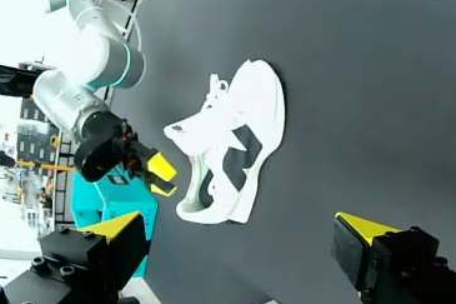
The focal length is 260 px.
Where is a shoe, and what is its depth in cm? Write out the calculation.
Location: (230, 139)
Opposite edges: (224, 83), (224, 220)
Size in the image = 220 - 83 = 137 px
Actual size ≈ 22.7 cm
Distance = focal length · actual size / size in the image = 260 · 22.7 / 137 = 43.1 cm
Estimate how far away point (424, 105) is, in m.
0.28
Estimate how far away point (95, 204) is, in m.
0.92
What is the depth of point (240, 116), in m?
0.40
